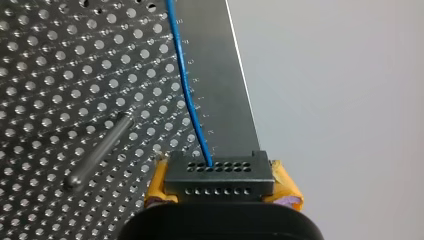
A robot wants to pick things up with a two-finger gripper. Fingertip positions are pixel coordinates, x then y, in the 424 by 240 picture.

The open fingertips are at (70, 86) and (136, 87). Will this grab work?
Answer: No

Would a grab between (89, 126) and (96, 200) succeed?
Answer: Yes

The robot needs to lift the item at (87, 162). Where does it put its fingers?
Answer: [[92, 186], [93, 143]]

